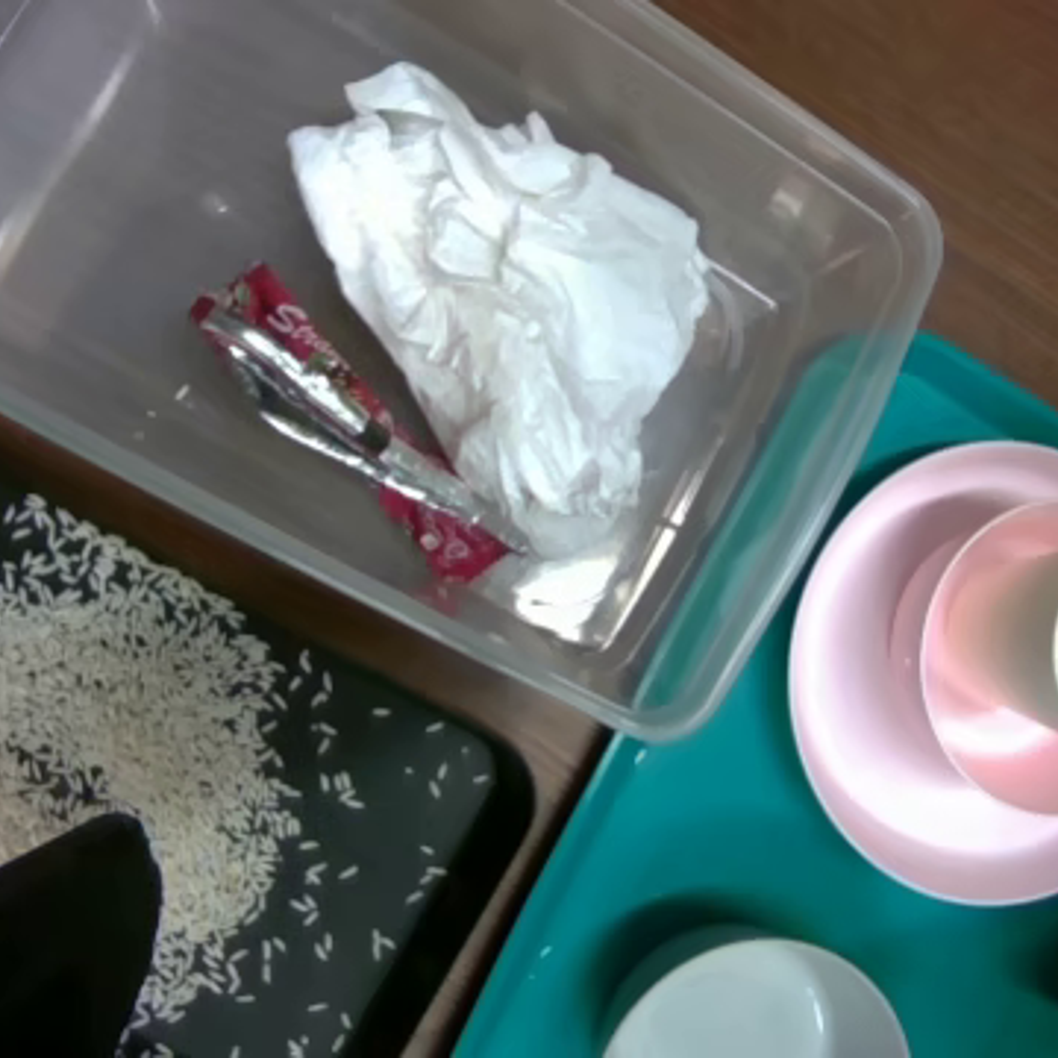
For a person standing where the camera is and facing the same way, which hand, right or left, is nearer to the red wrapper?
left
If arms enter from the left and right edges of the photo and the nearer arm always does the grasp, should the left arm take the pale-pink plate at (850, 736)?
no
